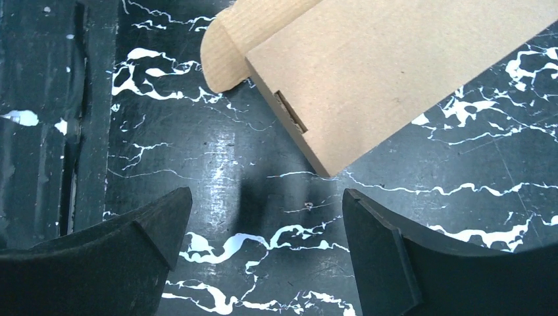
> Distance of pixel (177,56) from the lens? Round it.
approximately 9 inches
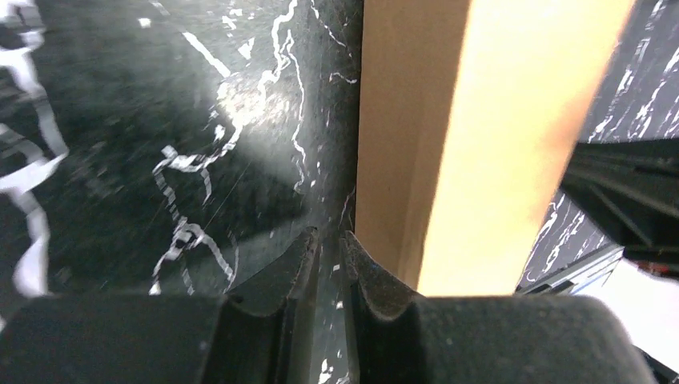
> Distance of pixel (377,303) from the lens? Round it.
approximately 3 inches
